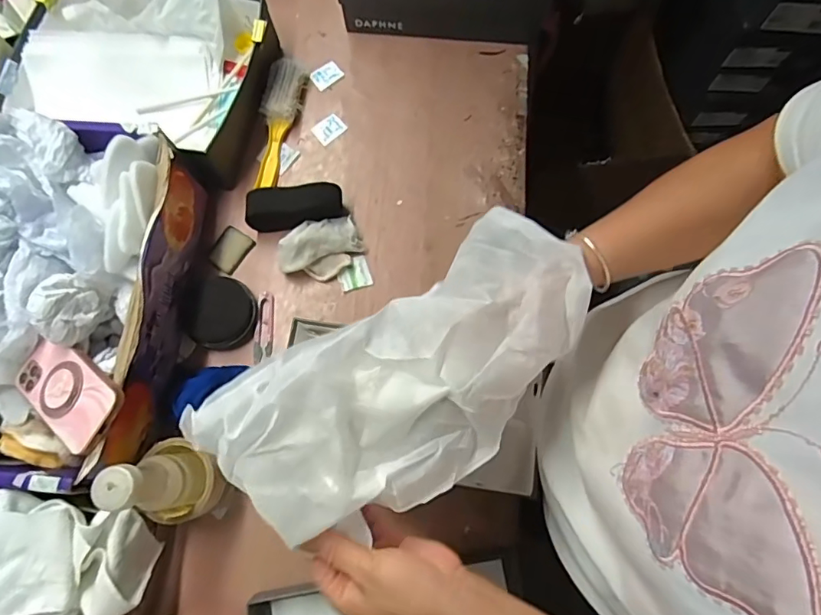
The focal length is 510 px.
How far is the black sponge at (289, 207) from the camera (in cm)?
68.9
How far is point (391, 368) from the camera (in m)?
0.357
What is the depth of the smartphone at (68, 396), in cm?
53.1
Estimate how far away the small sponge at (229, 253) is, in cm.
70.6
